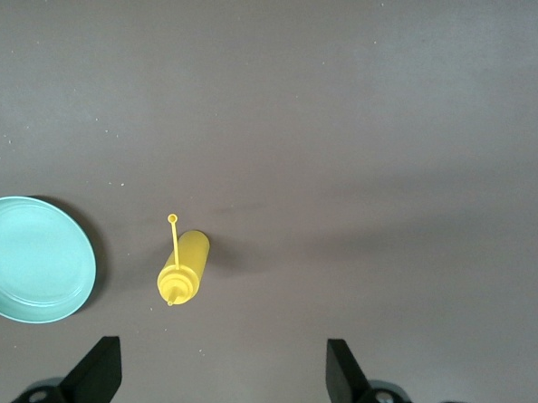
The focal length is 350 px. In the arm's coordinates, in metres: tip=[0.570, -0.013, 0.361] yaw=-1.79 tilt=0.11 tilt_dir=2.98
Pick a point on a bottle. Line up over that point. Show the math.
Bottle: at (180, 269)
Going straight down, the gripper lands at: (238, 205)
Offset right in the picture ≈ -0.063 m
Offset up in the picture ≈ -0.047 m
Picture right, in the arm's axes = (cos(yaw), sin(yaw)) = (cos(-1.79), sin(-1.79)) = (-0.217, -0.976)
Picture up, in the arm's axes = (-sin(yaw), cos(yaw)) = (0.976, -0.217)
Move = offset right × picture right + offset up × picture up = -0.063 × (-0.217, -0.976) + (-0.047) × (0.976, -0.217) = (-0.032, 0.072) m
Target = tip + move = (0.570, -0.013) + (-0.032, 0.072) = (0.538, 0.059) m
Distance to move = √((-0.032)² + 0.072²) = 0.079 m
Lined up before the move (within 0.02 m)? 0.079 ≥ 0.02, so no
